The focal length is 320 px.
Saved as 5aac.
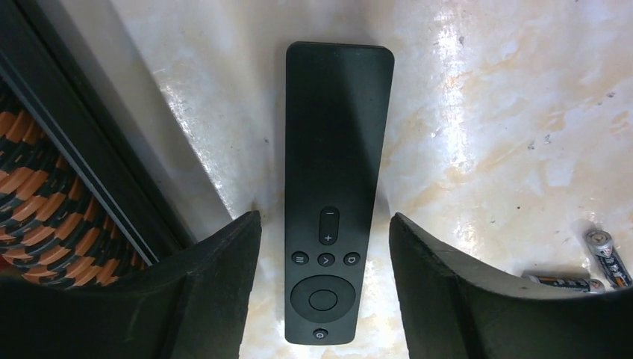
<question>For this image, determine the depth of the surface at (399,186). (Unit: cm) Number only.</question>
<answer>14.8</answer>
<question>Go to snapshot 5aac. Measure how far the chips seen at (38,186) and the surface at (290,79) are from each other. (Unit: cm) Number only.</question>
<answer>8.7</answer>
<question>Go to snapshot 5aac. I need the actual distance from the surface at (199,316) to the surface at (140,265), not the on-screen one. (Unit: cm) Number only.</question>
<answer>5.8</answer>
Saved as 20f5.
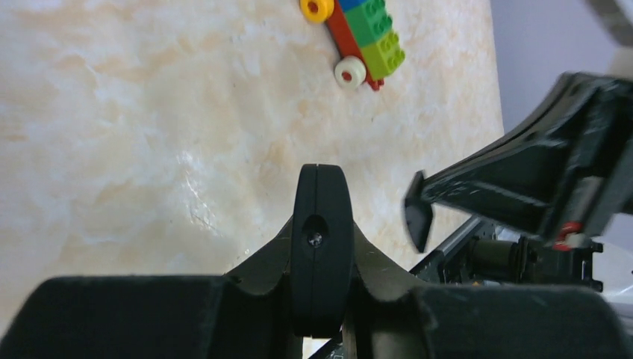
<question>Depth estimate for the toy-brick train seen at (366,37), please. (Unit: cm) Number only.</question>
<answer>27.4</answer>
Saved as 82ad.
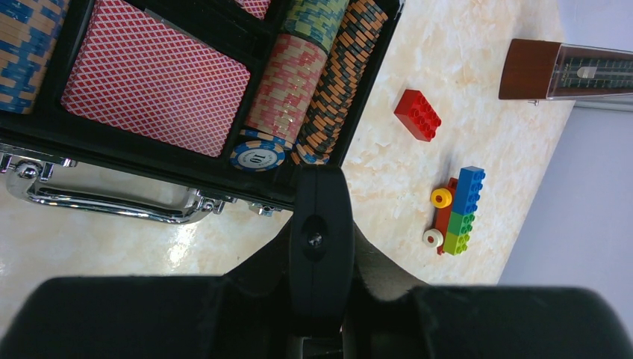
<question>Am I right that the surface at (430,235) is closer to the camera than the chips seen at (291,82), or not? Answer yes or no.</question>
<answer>no</answer>
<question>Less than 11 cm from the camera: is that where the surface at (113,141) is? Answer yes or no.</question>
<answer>no</answer>
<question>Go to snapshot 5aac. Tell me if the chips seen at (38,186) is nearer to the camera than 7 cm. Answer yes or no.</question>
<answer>no</answer>
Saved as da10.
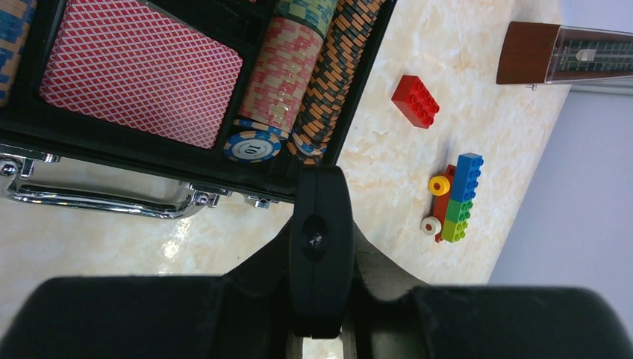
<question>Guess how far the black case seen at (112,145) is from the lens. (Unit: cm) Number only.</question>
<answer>16.2</answer>
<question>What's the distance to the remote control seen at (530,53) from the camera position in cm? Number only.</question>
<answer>47.1</answer>
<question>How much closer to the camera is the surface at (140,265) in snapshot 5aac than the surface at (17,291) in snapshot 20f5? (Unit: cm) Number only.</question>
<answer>2.8</answer>
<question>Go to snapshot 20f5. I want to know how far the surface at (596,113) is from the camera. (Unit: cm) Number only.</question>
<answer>17.3</answer>
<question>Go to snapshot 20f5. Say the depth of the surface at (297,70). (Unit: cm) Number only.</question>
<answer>27.1</answer>
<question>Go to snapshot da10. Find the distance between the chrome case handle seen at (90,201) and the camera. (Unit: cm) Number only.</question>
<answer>18.6</answer>
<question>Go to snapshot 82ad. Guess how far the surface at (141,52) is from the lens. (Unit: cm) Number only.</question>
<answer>17.5</answer>
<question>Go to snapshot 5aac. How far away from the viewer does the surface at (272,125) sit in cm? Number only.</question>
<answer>13.3</answer>
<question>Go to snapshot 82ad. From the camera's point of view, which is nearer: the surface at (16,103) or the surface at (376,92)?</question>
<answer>surface at (16,103)</answer>
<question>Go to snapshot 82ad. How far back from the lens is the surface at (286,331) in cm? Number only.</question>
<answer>9.1</answer>
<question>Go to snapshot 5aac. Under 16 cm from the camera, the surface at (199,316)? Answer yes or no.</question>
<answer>yes</answer>
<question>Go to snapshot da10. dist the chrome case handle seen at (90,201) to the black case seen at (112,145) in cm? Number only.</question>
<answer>4.9</answer>
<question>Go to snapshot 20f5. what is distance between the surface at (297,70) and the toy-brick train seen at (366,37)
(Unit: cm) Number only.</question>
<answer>6.6</answer>
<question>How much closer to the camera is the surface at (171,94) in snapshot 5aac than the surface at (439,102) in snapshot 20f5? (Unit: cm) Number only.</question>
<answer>32.4</answer>
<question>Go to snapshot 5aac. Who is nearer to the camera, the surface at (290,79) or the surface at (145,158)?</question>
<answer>surface at (290,79)</answer>
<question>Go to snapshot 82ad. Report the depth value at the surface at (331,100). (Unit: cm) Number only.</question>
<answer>24.9</answer>
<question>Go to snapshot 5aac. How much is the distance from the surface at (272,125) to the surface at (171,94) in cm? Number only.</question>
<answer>4.1</answer>
